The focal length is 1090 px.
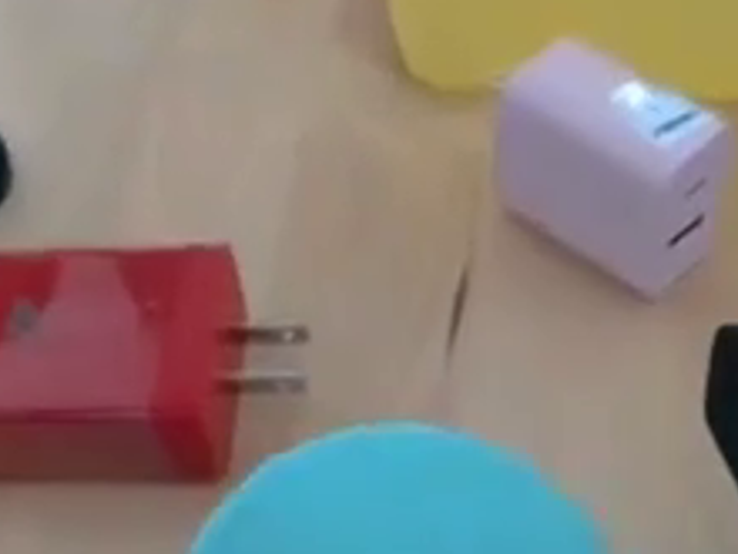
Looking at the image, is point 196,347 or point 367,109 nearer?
point 196,347

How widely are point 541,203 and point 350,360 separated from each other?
0.187 feet

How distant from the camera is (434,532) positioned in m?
0.11

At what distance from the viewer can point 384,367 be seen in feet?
0.80

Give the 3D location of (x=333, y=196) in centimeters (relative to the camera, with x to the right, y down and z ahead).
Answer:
(-1.0, -2.1, 28.0)

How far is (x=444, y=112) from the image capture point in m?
0.30

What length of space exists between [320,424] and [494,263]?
0.193ft

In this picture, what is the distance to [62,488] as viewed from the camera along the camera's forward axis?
22.9cm

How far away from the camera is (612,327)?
0.25 m

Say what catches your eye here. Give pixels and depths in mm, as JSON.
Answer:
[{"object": "lavender block", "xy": [612, 166], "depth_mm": 232}, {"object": "red plug block", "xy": [109, 360], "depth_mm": 218}]

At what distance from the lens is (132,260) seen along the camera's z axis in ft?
0.76

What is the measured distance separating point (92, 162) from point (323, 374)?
0.324ft

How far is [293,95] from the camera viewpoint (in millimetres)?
307

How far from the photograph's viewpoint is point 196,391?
21.6 cm

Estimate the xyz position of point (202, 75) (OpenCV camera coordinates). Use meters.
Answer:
(-0.050, -0.060, 0.317)

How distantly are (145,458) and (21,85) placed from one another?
14.9 centimetres
